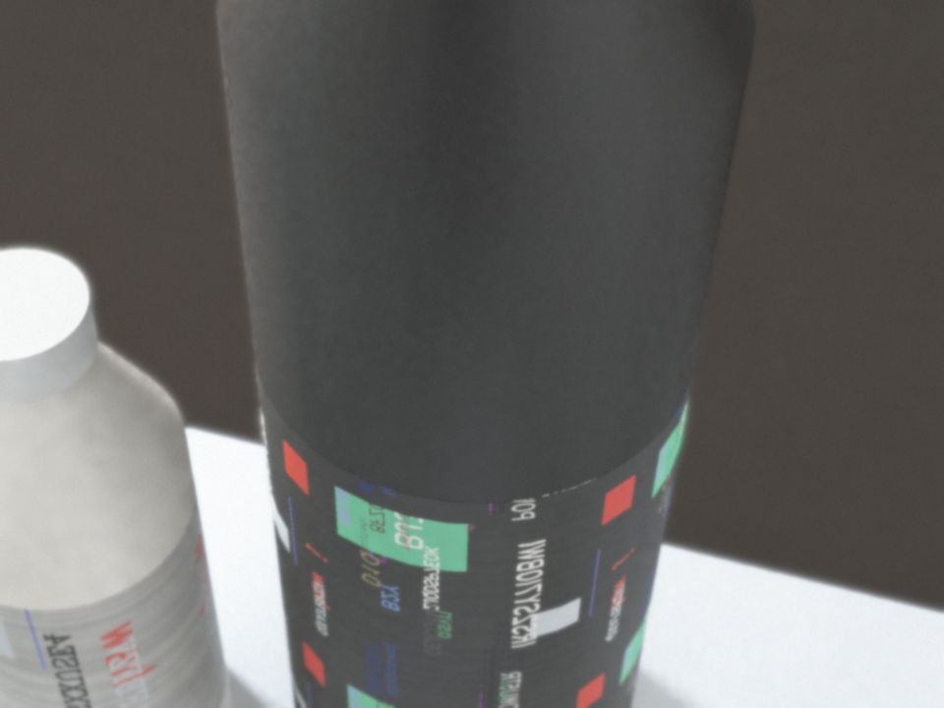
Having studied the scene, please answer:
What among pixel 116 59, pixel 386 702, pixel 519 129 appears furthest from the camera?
pixel 116 59

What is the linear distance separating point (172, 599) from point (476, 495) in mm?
107

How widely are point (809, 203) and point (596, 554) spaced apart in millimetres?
549

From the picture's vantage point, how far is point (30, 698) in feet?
1.262

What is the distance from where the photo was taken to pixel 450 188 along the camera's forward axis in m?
0.244

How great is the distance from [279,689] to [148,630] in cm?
8.4

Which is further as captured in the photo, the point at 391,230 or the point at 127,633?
the point at 127,633

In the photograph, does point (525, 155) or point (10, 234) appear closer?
point (525, 155)

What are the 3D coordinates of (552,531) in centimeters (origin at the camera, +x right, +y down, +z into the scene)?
(1.5, 3.3, 31.2)

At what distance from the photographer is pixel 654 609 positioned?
1.542 ft

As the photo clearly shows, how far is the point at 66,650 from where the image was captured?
0.367 m

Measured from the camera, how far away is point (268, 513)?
48.9 centimetres

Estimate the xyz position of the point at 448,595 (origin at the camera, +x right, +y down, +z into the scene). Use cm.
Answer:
(-0.4, 4.7, 32.3)

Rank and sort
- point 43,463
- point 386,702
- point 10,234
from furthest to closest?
point 10,234 > point 386,702 > point 43,463

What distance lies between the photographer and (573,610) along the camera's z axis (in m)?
0.337

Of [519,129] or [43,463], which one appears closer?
[519,129]

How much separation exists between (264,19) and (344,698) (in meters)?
0.174

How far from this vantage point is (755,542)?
105.4 centimetres

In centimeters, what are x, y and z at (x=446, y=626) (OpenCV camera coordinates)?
(-0.5, 5.4, 33.2)

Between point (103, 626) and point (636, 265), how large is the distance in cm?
16.3

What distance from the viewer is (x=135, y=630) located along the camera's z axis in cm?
37.1

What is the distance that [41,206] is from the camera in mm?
1012

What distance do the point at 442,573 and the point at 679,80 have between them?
114 millimetres
